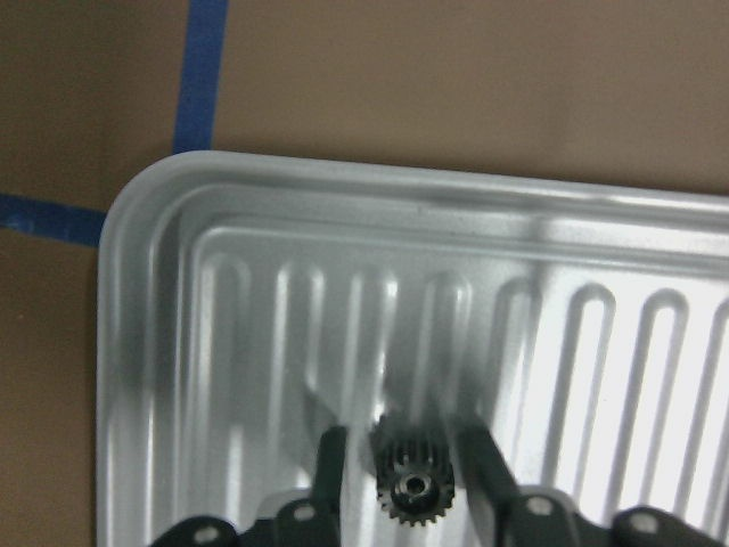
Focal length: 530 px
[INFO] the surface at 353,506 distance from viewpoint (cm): 15.6
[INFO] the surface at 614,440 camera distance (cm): 15.2
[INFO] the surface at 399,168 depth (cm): 14.0
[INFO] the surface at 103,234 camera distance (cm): 13.9
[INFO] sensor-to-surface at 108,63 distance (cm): 13.9
